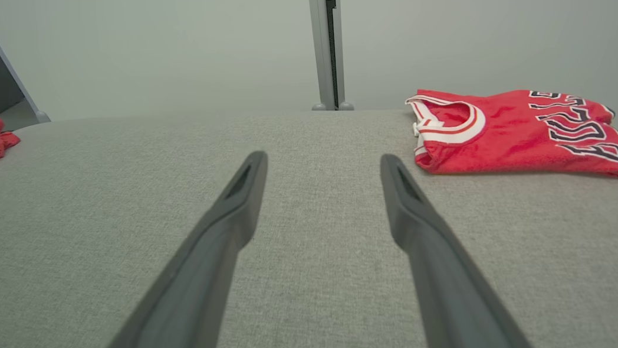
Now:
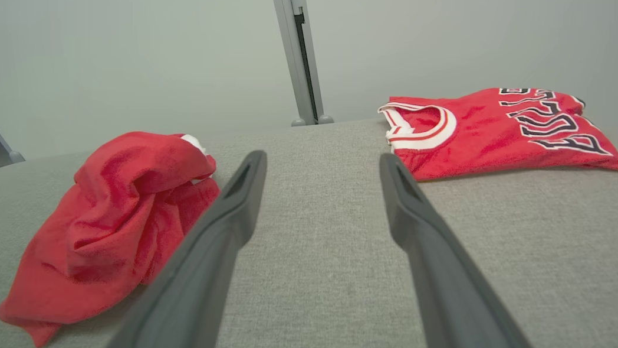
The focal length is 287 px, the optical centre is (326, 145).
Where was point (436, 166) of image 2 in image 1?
[463, 161]
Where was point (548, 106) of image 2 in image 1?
[577, 112]
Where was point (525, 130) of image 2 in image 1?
[553, 134]
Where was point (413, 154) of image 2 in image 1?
[442, 147]
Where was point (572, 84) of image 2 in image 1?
[599, 94]
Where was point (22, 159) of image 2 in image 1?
[47, 119]
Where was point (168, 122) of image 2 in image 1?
[192, 96]
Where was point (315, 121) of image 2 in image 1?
[335, 107]
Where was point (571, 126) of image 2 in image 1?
[599, 134]
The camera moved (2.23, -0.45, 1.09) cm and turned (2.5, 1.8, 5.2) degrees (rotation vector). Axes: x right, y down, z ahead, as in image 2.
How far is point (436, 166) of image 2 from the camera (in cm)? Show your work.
Match in image 1: (463, 161)
Lens distortion: small
With the camera's turn undone = (463, 161) rotated by (-2.5, -1.8, -5.2) degrees = (454, 161)
Parallax in x = 454 - 436 = 18 px
Pixels from centre = 454 - 326 = 128 px
Depth = (focal length × move right - pixels from centre × move ahead) / parallax = (287 × 2.23 - 128 × 1.09) / 18 = (640.01 - 139.52) / 18 = 500.49 / 18 = 27.8 cm
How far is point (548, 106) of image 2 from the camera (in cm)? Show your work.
Match in image 1: (577, 112)
Lens distortion: too large to triangulate
Depth by eye ≈ 31.2 cm
